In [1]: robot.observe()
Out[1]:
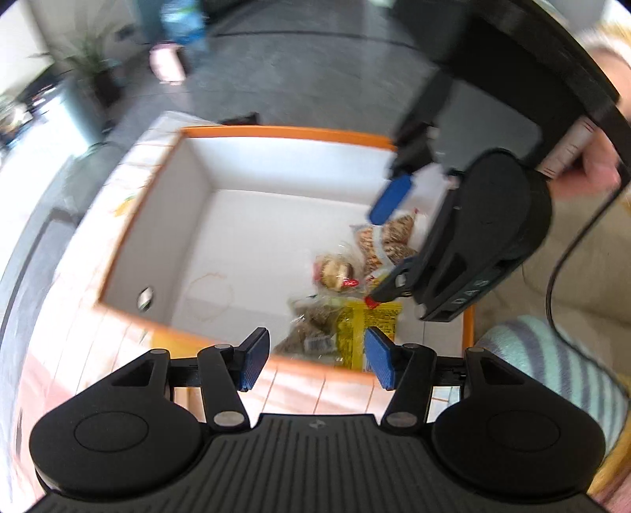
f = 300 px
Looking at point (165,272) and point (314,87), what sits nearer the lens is point (165,272).
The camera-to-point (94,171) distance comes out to 101 cm.
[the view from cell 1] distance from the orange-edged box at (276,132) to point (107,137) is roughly 141 cm
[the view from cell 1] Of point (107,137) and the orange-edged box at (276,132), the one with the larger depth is point (107,137).
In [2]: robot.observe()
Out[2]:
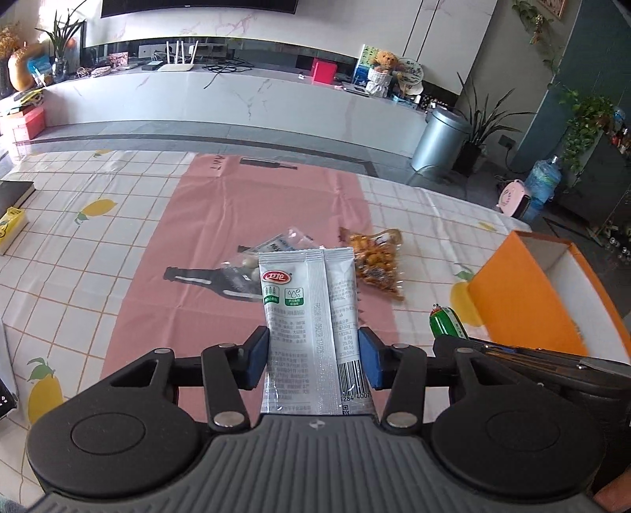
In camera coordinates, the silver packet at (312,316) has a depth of 15 cm.
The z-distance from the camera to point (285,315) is 15 cm.
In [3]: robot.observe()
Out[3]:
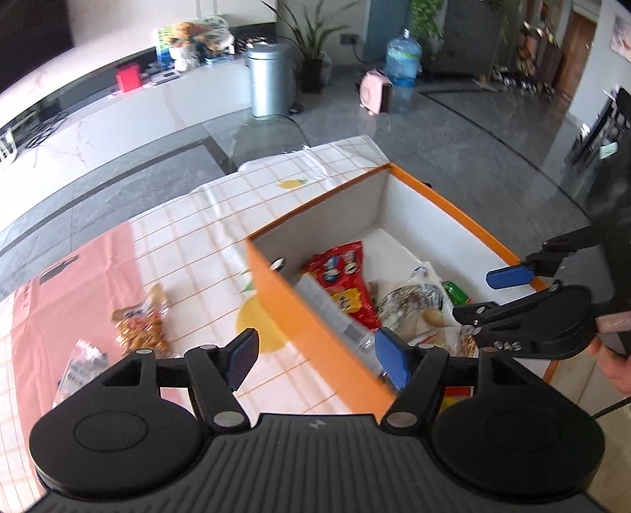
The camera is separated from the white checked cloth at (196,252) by 39 cm.
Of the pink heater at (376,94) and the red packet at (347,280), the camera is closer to the red packet.
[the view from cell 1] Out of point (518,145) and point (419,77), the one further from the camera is point (419,77).
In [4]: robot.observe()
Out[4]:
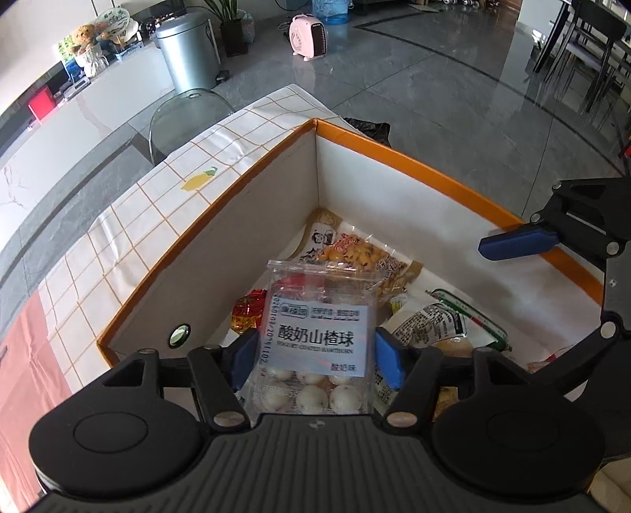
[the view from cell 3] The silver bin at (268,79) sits 127 cm from the camera.
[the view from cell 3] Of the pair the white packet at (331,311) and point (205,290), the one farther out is point (205,290).
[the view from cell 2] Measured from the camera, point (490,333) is 34 cm away.
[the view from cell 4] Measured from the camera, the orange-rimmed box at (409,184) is 20 cm away.
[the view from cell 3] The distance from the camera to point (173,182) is 112 cm.
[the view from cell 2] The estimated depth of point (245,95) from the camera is 137 cm.
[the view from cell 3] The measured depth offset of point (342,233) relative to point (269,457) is 33 cm.
